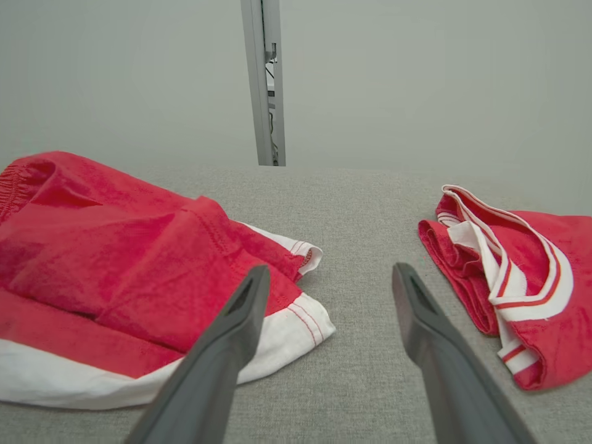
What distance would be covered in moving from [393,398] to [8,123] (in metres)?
0.972

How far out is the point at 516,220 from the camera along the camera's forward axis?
254 millimetres

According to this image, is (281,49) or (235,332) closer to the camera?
(235,332)

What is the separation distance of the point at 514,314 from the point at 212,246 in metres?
0.200

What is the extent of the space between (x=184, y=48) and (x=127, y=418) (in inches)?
26.76

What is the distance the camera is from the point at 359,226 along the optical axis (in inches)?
11.75

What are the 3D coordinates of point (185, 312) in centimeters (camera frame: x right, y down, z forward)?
(-6.3, 5.2, 17.8)

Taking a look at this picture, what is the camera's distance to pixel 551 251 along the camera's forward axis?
218mm

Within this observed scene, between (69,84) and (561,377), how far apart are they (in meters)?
0.915

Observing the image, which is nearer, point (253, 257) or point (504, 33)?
point (253, 257)

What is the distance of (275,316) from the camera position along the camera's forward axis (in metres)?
0.181

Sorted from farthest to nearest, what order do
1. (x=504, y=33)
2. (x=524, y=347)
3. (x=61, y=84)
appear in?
1. (x=61, y=84)
2. (x=504, y=33)
3. (x=524, y=347)

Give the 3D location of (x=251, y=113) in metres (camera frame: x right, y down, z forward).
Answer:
(-0.097, -0.239, 0.707)

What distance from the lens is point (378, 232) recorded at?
0.948ft

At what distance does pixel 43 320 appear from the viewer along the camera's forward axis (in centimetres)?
17.0

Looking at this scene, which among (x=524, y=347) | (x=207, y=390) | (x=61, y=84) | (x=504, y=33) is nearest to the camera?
(x=207, y=390)

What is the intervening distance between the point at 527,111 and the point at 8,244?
0.868 metres

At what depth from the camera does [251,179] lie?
400mm

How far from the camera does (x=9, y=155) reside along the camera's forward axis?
78.4 centimetres

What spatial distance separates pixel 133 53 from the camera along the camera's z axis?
662 millimetres

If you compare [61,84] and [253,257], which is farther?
[61,84]

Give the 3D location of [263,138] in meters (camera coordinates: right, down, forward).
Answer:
(-0.075, -0.193, 0.738)

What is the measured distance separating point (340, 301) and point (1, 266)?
0.663 feet
